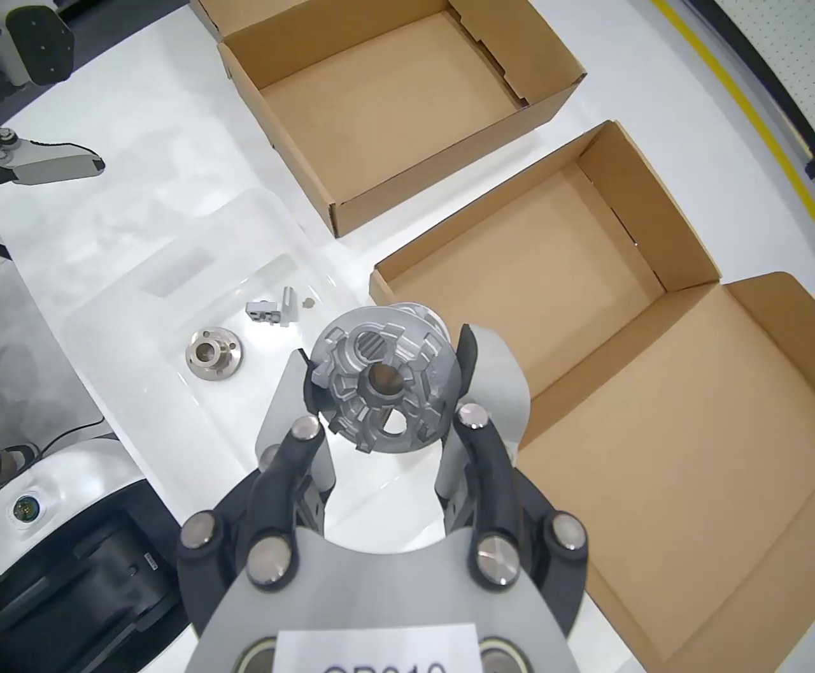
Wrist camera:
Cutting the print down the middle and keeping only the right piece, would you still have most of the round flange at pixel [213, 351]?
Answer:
no
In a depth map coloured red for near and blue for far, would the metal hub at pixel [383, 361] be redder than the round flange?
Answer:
yes
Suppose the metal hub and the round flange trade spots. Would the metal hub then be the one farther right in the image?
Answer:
no
